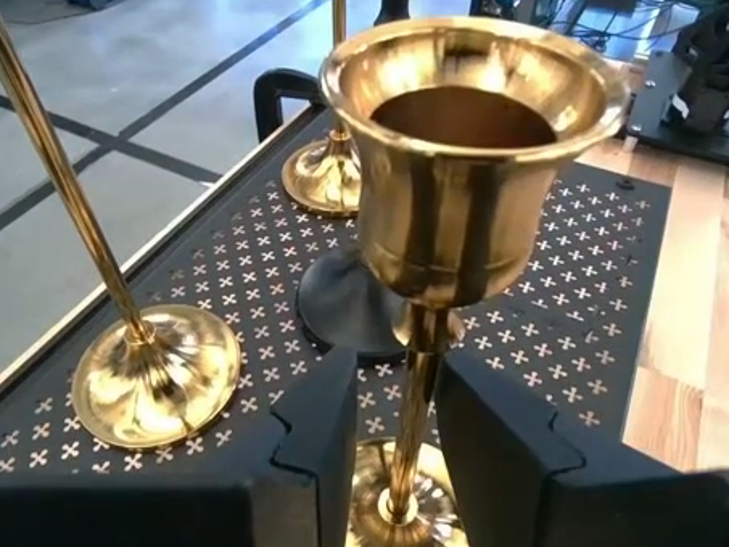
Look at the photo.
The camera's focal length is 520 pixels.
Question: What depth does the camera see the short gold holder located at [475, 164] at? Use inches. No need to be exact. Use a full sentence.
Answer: The depth of the short gold holder located at [475, 164] is 3 inches.

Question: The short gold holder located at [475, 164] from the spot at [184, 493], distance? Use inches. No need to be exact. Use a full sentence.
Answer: Measured in 3D, the distance from the short gold holder located at [475, 164] to the spot at [184, 493] is 2 inches.

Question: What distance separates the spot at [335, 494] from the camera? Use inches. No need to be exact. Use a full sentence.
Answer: The spot at [335, 494] lies at roughly 3 inches from the camera.

